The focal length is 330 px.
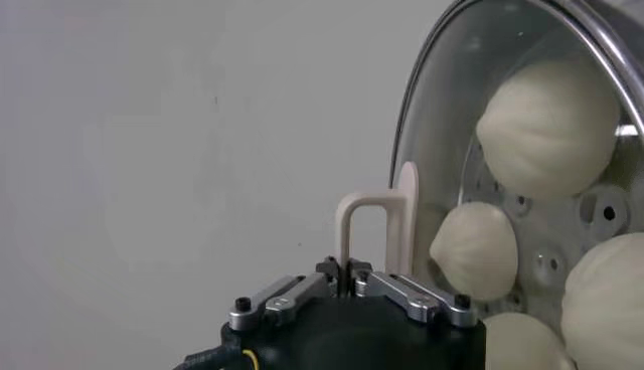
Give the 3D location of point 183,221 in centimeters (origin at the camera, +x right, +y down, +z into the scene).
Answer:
(-22.3, 5.3, 52.0)

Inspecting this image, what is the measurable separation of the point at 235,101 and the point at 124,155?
0.193 metres

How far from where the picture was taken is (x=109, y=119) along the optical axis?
0.503 m

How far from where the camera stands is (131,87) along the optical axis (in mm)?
500

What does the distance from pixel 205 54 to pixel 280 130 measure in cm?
15.9

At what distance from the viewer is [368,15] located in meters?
0.506

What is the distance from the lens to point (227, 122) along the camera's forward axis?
0.509m

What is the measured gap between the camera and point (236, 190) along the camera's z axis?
1.700 ft

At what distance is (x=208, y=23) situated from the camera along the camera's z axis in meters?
0.495

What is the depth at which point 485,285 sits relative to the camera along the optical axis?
0.260m

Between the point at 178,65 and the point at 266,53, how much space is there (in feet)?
0.441

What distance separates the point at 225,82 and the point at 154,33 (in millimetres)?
129

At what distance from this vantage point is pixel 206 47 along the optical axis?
1.635ft

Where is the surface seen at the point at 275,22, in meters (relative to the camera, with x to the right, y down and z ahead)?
(-0.076, -0.251, 0.500)

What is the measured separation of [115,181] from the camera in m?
0.511

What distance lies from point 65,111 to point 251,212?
32.1 centimetres

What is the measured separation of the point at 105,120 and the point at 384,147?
435 mm

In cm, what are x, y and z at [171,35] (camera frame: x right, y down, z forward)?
(-23.2, -23.0, 49.6)
